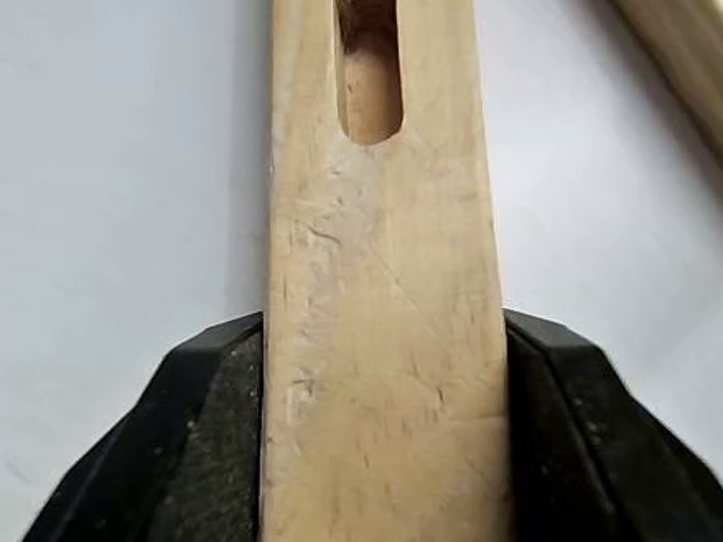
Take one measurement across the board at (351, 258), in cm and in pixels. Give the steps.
Actual size: about 3.8 cm
Edges: (269, 258), (494, 258)
Apparent size = 494 - 269 = 225 px
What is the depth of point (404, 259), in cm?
8.5
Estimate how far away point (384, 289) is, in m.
0.084
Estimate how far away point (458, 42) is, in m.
0.095
